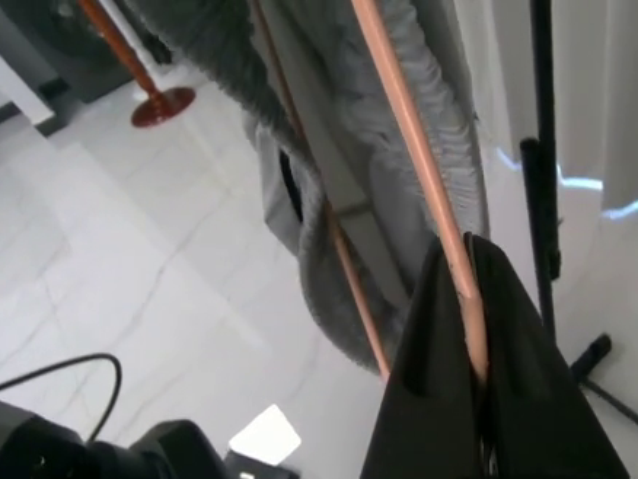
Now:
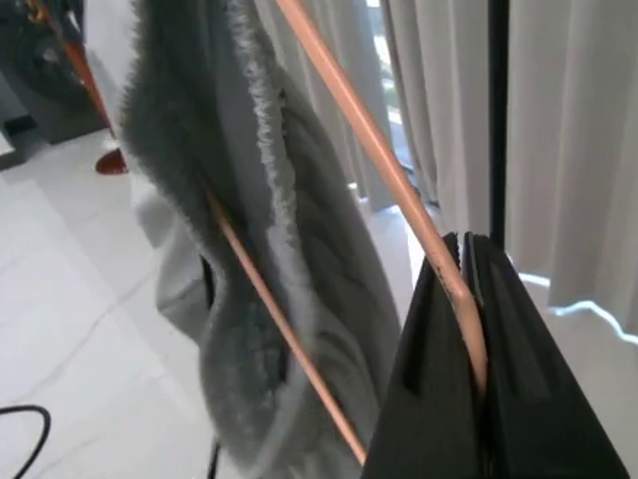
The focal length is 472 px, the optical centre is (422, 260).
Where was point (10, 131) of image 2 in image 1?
[47, 96]
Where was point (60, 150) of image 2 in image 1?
[95, 109]
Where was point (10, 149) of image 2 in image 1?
[51, 113]
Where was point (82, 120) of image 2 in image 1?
[109, 74]
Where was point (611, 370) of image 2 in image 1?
out of view
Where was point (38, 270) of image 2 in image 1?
[100, 228]
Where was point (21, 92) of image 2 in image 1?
[47, 54]
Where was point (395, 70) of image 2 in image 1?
out of view
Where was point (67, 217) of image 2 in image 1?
[116, 174]
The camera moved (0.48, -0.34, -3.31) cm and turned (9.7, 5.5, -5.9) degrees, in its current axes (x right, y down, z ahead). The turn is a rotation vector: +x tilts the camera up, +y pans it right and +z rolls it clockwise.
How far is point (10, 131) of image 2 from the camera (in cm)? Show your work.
In image 1: (47, 96)
Lens distortion: small
Corrected for the turn = (47, 96) rotated by (-9.7, -5.5, 5.9) degrees = (6, 131)
Parallax in x = 6 − 10 = -4 px, too small to triangulate
Estimated depth ≈ 304.8 cm
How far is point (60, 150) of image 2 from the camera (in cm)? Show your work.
In image 1: (95, 109)
Lens distortion: small
Corrected for the turn = (95, 109) rotated by (-9.7, -5.5, 5.9) degrees = (55, 150)
Parallax in x = 55 − 60 = -5 px, too small to triangulate
Estimated depth ≈ 300.7 cm
